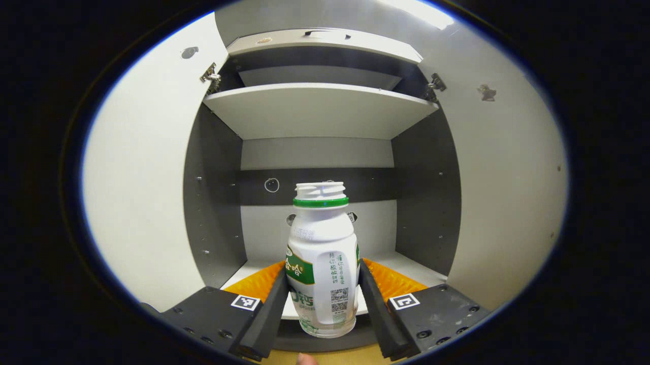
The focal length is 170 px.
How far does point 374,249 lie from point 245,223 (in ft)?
1.396

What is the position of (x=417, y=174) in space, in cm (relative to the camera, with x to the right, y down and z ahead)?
(25.5, -3.4, 39.2)

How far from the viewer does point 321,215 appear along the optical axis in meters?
0.102

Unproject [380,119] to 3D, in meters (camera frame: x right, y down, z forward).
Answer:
(0.147, -0.195, 0.371)

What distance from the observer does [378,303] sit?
0.217 feet

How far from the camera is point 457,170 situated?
24.1cm

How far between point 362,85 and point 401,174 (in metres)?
0.349

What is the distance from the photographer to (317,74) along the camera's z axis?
14.21 inches

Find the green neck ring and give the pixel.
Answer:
[321, 202]

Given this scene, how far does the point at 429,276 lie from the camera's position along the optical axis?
271 millimetres

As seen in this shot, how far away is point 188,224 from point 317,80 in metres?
0.513

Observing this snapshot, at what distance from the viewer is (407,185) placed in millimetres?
439

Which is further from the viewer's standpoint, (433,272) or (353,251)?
(433,272)

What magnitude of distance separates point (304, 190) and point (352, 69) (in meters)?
0.438

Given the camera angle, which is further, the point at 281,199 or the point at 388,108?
the point at 281,199

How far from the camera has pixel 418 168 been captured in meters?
0.385

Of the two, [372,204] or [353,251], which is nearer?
[353,251]

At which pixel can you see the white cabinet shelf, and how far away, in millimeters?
(401,263), 383 millimeters

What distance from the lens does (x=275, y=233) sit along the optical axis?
45.1 cm
